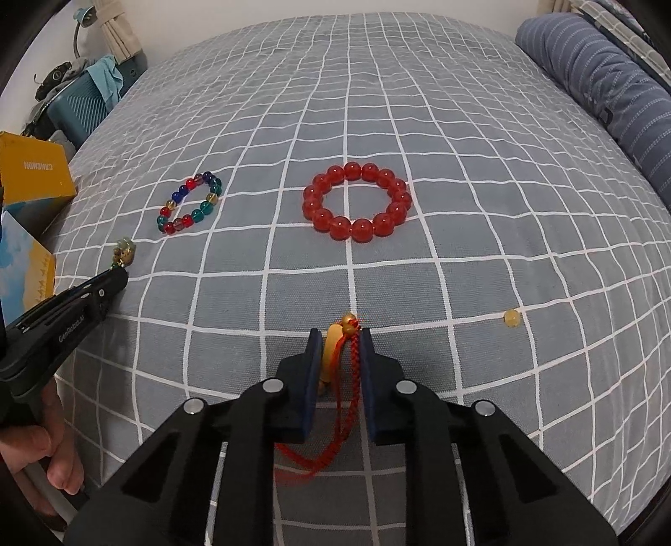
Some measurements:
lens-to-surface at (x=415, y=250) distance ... 0.148 m
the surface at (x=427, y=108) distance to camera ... 0.253 m
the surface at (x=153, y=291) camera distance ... 0.148 m
